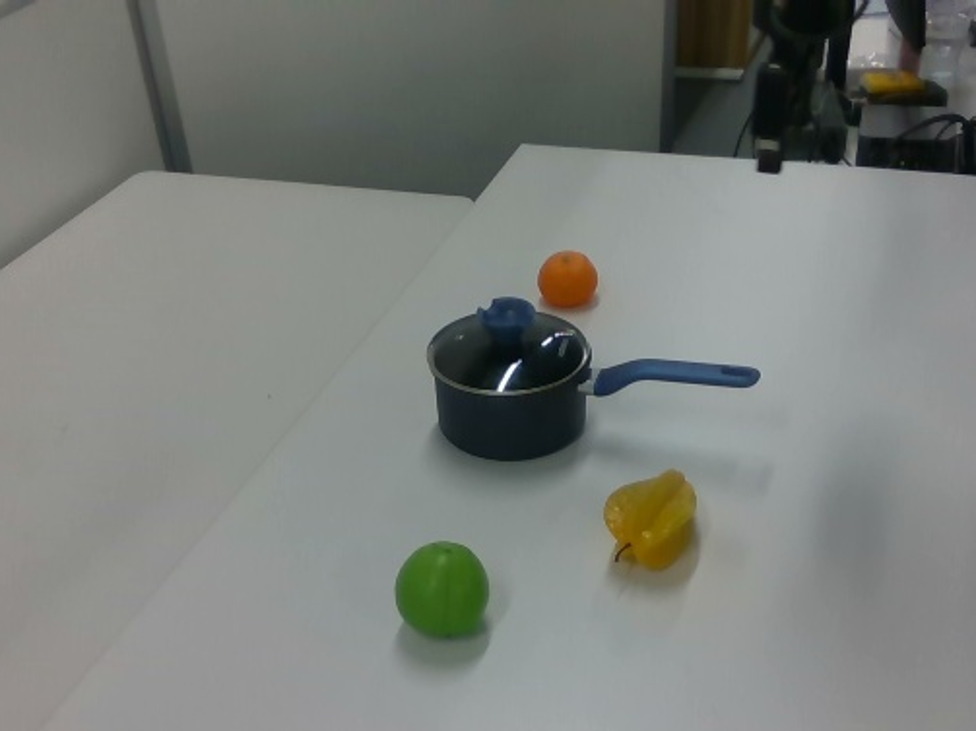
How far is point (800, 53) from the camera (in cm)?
98.1
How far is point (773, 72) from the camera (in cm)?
95.6
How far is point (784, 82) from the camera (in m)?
0.95
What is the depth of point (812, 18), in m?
0.95
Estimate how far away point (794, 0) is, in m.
0.94
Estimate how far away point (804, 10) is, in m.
0.94
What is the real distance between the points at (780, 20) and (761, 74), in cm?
4.5
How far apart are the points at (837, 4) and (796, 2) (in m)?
0.04
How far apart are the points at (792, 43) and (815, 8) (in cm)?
3.2
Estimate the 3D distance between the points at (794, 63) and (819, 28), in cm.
3.2
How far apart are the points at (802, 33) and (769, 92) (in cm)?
5.1
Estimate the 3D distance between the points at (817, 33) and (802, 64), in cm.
3.3
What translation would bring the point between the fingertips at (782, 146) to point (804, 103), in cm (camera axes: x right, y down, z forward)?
2.2, -4.2, 1.1
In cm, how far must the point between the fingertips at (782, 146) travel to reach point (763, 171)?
5.0
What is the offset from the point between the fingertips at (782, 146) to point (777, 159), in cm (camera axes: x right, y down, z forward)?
-1.7, 2.4, -4.5
